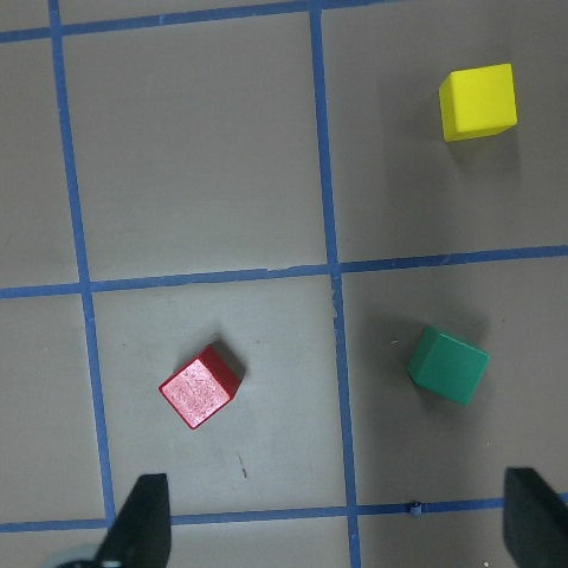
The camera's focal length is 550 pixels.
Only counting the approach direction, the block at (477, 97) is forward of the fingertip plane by 0.31 m.
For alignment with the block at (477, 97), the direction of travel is right.
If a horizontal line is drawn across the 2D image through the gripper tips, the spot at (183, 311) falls above it.
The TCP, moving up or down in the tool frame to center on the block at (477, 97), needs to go 0.18 m up.
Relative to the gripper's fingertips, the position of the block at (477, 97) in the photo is higher.
